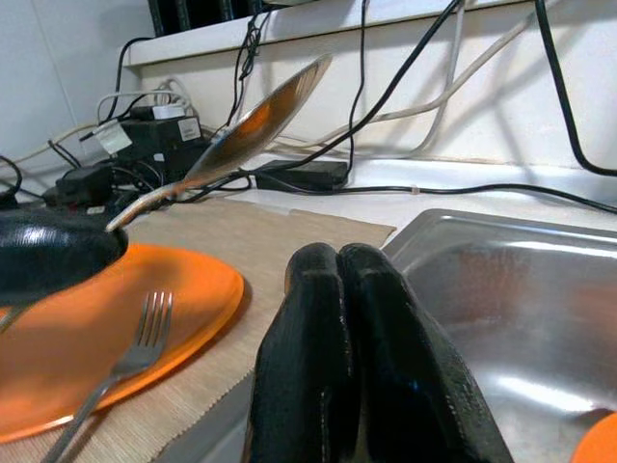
(1) Checking: how far is the surface at (x=234, y=204) from the surface at (x=603, y=179)? Roughly is fine. Spell it out.
Solution: forty-four centimetres
(2) In this picture, how far from the camera is the surface at (x=603, y=179)? Roughly is fine. Spell it out.
Solution: forty centimetres
(3) How far off is the surface at (x=234, y=204) from whoever took this picture? Roughly is fine. Spell it out.
Solution: fifty-five centimetres
(4) Distance, the surface at (x=254, y=75) to the surface at (x=150, y=370)? Roughly is fine. Spell it out.
Solution: fifty centimetres
(5) For the surface at (x=150, y=370) and the surface at (x=254, y=75), whose distance to the camera is larger?
Solution: the surface at (x=254, y=75)
(6) Is the surface at (x=429, y=204) or is the surface at (x=156, y=95) the farther one from the camera?
Solution: the surface at (x=156, y=95)
(7) How far away from the viewer does the surface at (x=190, y=262) sit? Roughly is fine. Spell it out.
Solution: thirty-seven centimetres
(8) How far is the surface at (x=190, y=262) to the surface at (x=429, y=204)? Roughly is fine. Spell it out.
Solution: twenty-eight centimetres
